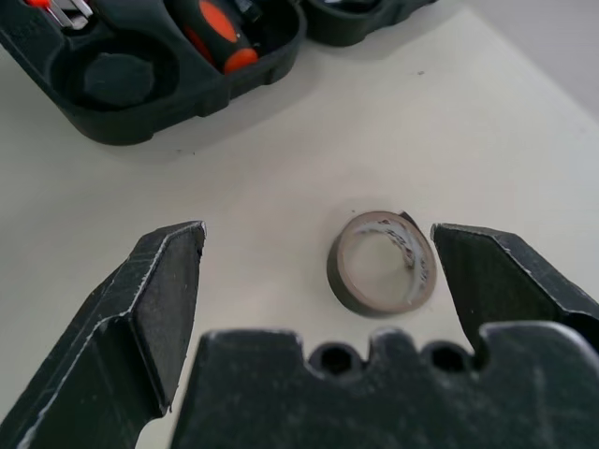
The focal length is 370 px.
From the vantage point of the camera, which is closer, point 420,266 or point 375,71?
point 420,266

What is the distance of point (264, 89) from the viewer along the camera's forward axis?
21.9 centimetres

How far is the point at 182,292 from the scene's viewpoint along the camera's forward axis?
0.271ft

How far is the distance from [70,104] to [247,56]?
0.09m

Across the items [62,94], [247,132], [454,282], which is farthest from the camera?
[247,132]

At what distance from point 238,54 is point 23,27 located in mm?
101

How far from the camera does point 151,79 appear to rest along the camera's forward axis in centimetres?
18.8

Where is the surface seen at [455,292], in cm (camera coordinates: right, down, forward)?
(4.1, 1.9, 9.5)

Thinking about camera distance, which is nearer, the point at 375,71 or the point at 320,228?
the point at 320,228

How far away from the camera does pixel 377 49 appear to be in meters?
0.25

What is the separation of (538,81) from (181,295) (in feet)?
0.98

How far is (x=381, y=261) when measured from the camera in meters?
0.19

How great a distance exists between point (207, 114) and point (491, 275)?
0.525 ft

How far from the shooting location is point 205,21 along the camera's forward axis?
19.7 cm

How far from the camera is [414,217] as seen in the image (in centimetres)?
20.6

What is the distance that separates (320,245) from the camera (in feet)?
0.62

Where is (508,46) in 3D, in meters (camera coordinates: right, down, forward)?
(0.159, -0.131, 0.278)

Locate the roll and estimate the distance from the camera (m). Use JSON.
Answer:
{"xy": [383, 261], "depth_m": 0.186}
